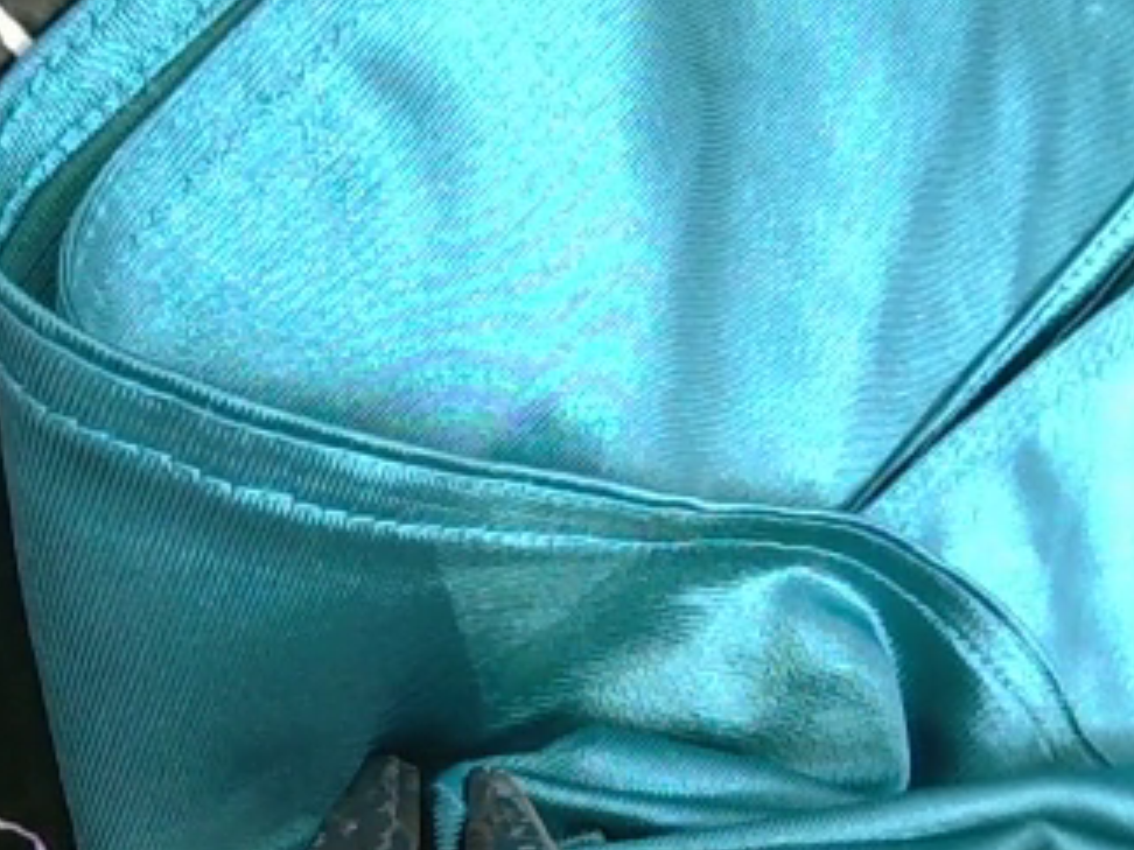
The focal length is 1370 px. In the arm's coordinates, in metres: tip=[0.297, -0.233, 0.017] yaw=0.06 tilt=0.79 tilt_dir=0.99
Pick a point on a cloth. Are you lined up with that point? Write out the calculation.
Cloth: pixel (740, 309)
Going straight down, the gripper lands at: (452, 798)
Gap right in the image ≈ 0.042 m
Gap up in the image ≈ 0.052 m
Image right, in the arm's axes = (cos(yaw), sin(yaw)) = (cos(0.06), sin(0.06)) = (0.998, 0.060)
Image up, in the arm's axes = (-sin(yaw), cos(yaw)) = (-0.060, 0.998)
Move = gap right × image right + gap up × image up = 0.042 × (0.998, 0.060) + 0.052 × (-0.060, 0.998) = (0.039, 0.054) m
Target = tip + move = (0.297, -0.233) + (0.039, 0.054) = (0.336, -0.179) m
Distance to move = √(0.039² + 0.054²) = 0.067 m
Lined up (within 0.02 m)? 0.067 ≥ 0.02, so no
